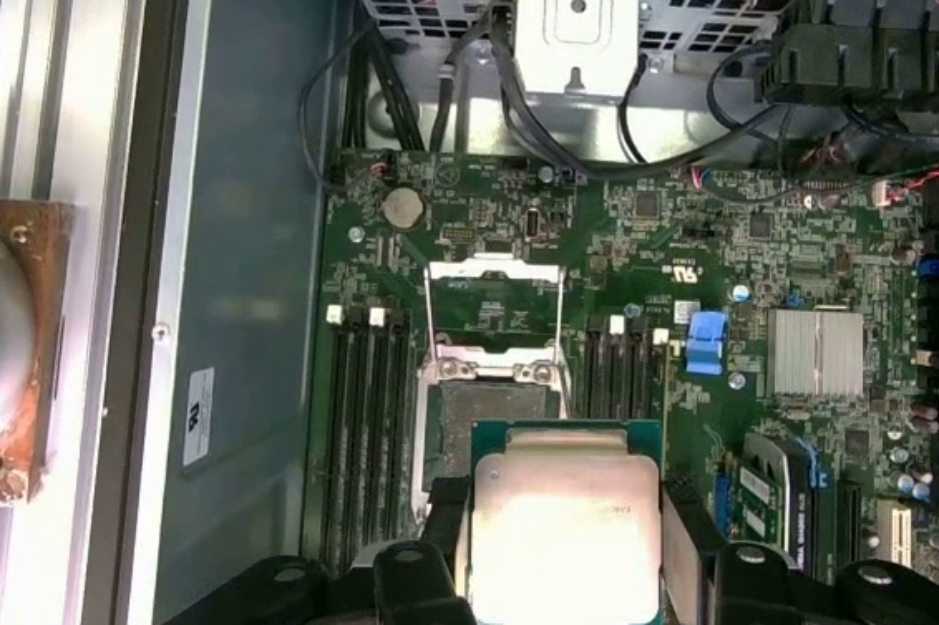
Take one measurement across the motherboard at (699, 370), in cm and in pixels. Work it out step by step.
Actual size ≈ 30.0 cm
Edges: (315, 359), (915, 377)
Size in the image = √((915 − 315)² + (377 − 359)²) = 600 px
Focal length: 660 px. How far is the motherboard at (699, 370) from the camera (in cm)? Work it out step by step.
Depth = focal length × actual size / size in the image = 660 × 30.0 / 600 = 33.0 cm
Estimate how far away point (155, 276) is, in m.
0.181
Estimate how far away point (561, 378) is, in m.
0.321
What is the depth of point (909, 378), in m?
0.327
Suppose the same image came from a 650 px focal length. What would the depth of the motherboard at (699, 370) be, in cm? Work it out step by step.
Depth = focal length × actual size / size in the image = 650 × 30.0 / 600 = 32.5 cm
